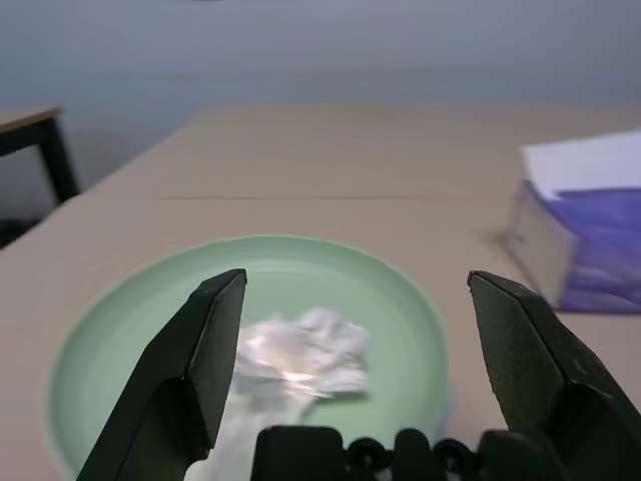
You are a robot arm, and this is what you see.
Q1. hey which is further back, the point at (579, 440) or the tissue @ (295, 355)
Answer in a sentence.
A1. For the point at (579, 440) versus the tissue @ (295, 355), the deeper object is the tissue @ (295, 355).

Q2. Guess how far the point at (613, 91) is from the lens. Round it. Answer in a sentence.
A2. The point at (613, 91) is at a depth of 127cm.

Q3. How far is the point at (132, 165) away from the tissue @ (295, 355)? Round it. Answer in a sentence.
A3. Taking depth into account, the point at (132, 165) and the tissue @ (295, 355) are 49cm apart.

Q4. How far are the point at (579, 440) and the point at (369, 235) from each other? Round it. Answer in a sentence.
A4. In the real scene, the point at (579, 440) and the point at (369, 235) are separated by 28cm, point to point.

